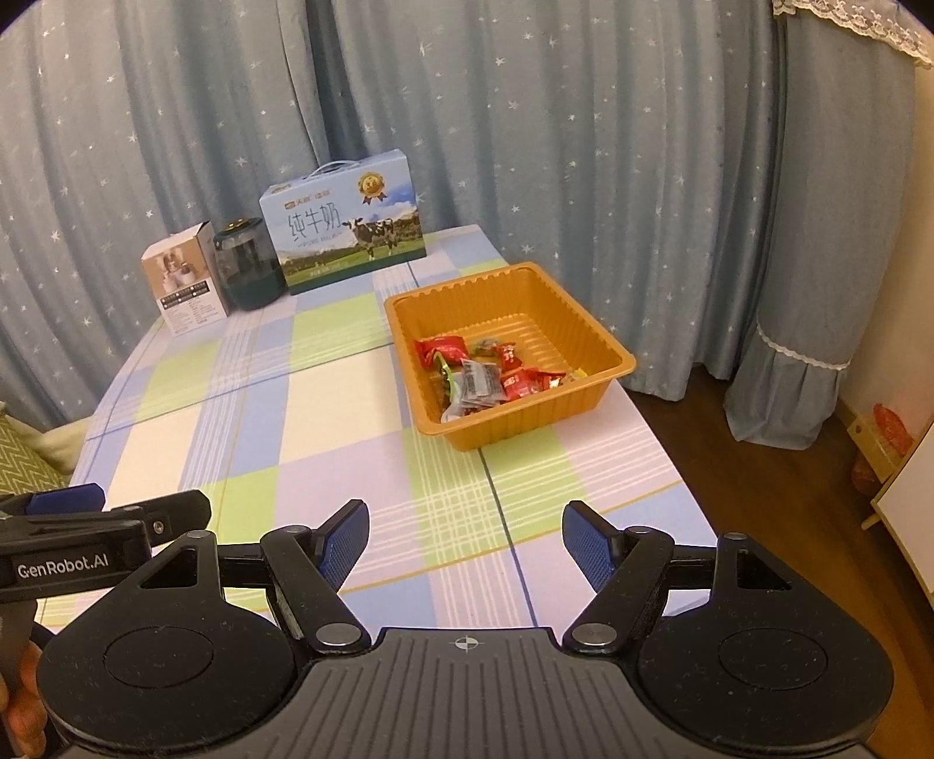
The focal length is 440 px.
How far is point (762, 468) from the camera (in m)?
1.20
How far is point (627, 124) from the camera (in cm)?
91.1
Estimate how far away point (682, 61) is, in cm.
74.4
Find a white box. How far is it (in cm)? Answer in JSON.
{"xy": [180, 270], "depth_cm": 67.4}
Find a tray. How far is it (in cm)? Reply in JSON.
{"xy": [517, 304], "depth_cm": 60.0}
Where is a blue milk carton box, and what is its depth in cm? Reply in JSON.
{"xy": [345, 219], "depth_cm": 72.0}
